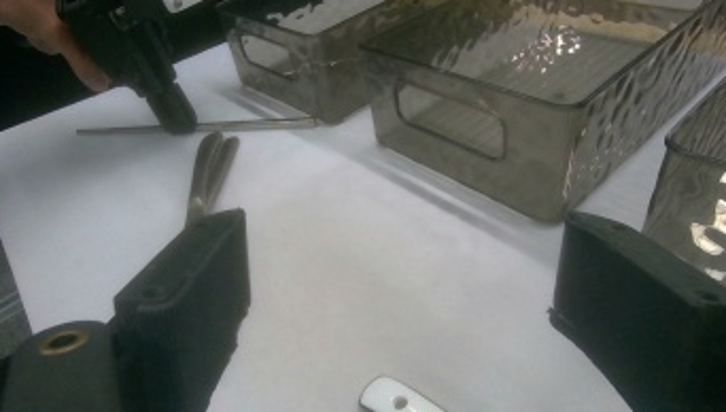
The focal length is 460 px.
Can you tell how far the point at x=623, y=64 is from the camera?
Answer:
38.6 cm.
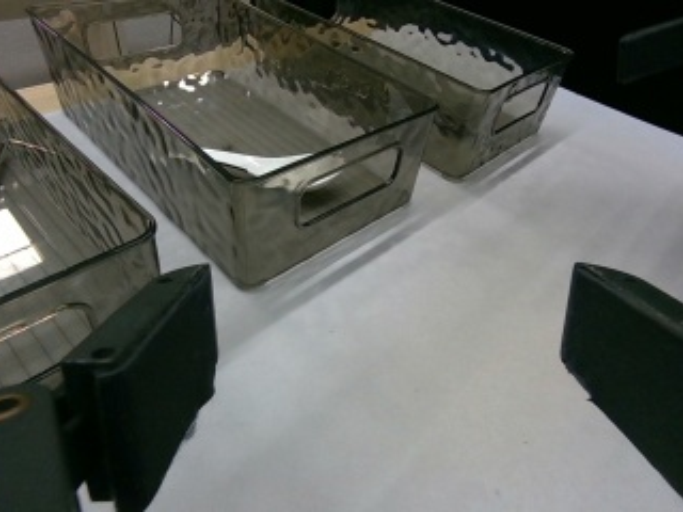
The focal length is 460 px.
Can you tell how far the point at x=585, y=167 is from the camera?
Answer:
41.0 cm.
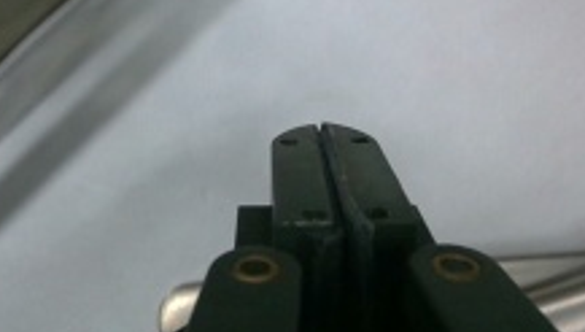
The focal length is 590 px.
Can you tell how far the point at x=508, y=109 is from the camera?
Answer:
12.6 cm.
